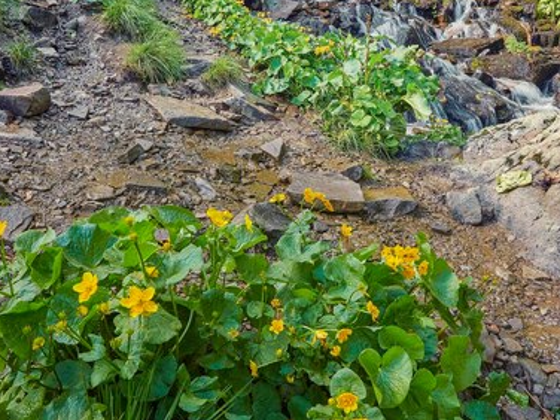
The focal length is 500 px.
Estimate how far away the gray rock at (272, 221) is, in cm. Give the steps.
Opposite edges: (253, 205), (284, 233)
Real size ≈ 21.0 cm
Size in the image = √((284 - 253)² + (233 - 205)²) = 42 px
Distance = focal length · real size / size in the image = 500 · 21.0 / 42 = 250.0 cm
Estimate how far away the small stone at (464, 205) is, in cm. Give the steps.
Opposite edges: (446, 207), (482, 207)
Real size ≈ 25.0 cm
Size in the image = 482 - 446 = 36 px
Distance = focal length · real size / size in the image = 500 · 25.0 / 36 = 347.2 cm
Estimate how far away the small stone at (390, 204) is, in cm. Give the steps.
Opposite edges: (364, 205), (417, 203)
Real size ≈ 34.4 cm
Size in the image = √((417 - 364)² + (205 - 203)²) = 53 px
Distance = focal length · real size / size in the image = 500 · 34.4 / 53 = 324.5 cm
